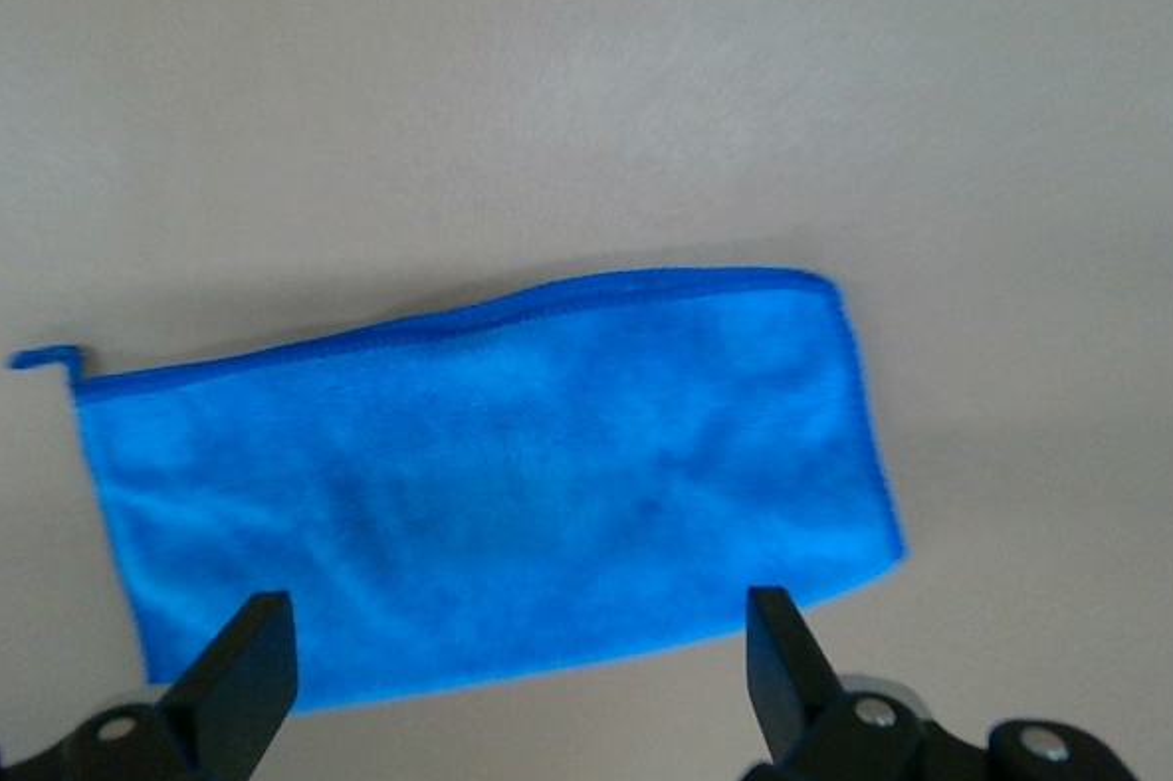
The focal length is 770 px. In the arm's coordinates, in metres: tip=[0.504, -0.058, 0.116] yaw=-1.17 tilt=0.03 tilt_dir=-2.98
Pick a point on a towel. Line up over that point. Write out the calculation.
Towel: at (488, 490)
Spot straight below the gripper: (540, 444)
Gap right in the picture ≈ -0.019 m
Gap up in the picture ≈ -0.017 m
Picture right, in the arm's axes = (cos(yaw), sin(yaw)) = (cos(-1.17), sin(-1.17)) = (0.390, -0.921)
Picture up, in the arm's axes = (-sin(yaw), cos(yaw)) = (0.921, 0.390)
Move = gap right · picture right + gap up · picture up = -0.019 · (0.390, -0.921) + (-0.017) · (0.921, 0.390) = (-0.023, 0.011) m
Goal = tip + move = (0.504, -0.058) + (-0.023, 0.011) = (0.481, -0.047) m
Length of the move = √((-0.023)² + 0.011²) = 0.025 m
Lined up before the move (within 0.02 m)? 0.025 ≥ 0.02, so no
